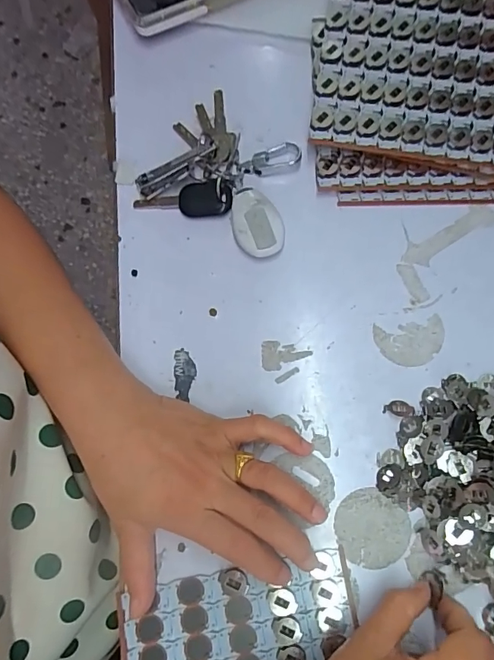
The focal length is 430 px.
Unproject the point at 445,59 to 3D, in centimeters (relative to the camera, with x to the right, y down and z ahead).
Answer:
(16.0, -21.0, 36.1)

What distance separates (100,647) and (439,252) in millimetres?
415

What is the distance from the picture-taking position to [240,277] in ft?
1.161

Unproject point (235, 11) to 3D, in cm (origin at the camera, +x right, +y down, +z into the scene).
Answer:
(-0.5, -27.2, 42.9)

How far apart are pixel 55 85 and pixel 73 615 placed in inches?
60.81

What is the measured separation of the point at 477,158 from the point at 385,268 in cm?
10.9

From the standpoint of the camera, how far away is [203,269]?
0.360 metres

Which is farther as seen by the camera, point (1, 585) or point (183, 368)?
point (183, 368)

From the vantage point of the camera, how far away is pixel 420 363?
1.035 ft

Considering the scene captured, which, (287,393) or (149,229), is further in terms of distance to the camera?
(149,229)

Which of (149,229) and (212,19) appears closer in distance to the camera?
(149,229)

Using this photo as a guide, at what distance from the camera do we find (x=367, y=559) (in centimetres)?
27.3

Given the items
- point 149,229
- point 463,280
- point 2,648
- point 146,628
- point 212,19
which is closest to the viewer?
point 2,648

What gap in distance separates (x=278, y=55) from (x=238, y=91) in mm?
47

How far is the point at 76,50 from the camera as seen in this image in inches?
63.07

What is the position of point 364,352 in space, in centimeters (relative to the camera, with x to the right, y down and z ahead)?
(9.2, 1.8, 32.3)

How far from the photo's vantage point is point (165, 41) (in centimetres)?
43.6

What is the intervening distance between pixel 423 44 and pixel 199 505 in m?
0.390

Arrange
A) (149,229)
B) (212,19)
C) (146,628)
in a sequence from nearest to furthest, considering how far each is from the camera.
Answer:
(146,628)
(149,229)
(212,19)

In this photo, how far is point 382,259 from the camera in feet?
1.130

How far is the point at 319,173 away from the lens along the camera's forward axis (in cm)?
36.5

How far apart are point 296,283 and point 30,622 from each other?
292 mm

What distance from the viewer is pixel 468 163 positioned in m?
0.343
